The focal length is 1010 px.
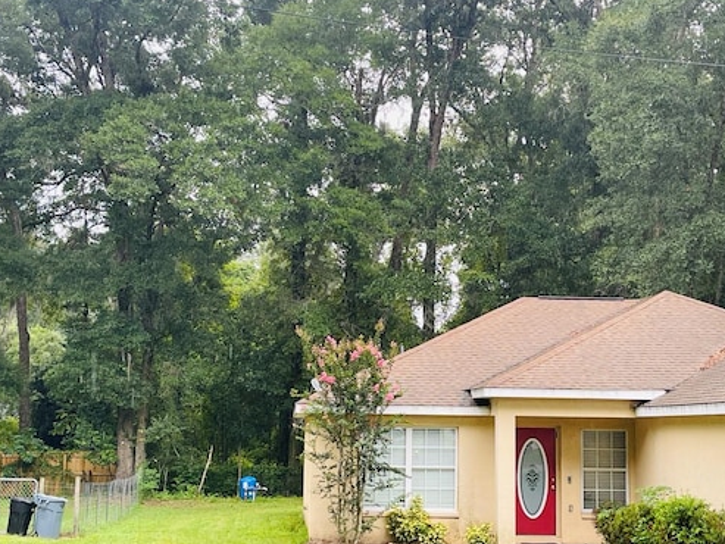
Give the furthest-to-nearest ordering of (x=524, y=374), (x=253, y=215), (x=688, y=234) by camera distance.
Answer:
1. (x=253, y=215)
2. (x=688, y=234)
3. (x=524, y=374)

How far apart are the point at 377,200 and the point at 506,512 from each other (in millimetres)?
18986

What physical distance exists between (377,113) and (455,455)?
22.4 m

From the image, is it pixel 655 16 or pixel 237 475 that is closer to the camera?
pixel 655 16

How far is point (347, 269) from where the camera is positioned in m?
34.0

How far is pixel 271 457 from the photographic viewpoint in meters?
35.1

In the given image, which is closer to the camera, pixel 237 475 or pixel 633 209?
pixel 633 209

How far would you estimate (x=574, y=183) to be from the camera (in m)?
33.0

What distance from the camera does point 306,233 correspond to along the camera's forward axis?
106 ft

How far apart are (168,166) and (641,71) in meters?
14.1

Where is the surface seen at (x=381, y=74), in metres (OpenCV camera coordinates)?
(0.70, -7.24, 36.87)

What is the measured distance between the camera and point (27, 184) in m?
32.1

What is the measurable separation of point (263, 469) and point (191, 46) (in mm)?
13830

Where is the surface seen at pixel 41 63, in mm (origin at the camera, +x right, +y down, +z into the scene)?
(-10392, -6756, 33161)

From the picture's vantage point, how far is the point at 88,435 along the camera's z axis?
1227 inches

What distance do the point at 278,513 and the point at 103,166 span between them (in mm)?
12896

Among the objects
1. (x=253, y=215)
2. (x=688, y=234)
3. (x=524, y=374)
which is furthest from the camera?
(x=253, y=215)

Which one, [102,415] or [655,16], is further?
[102,415]

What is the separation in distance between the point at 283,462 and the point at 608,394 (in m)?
21.2

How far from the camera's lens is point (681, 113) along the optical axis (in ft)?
85.6

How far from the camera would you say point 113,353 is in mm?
31527

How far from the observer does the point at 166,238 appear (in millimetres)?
31878

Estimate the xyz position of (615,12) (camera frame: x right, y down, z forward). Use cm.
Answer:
(796, -818, 3140)
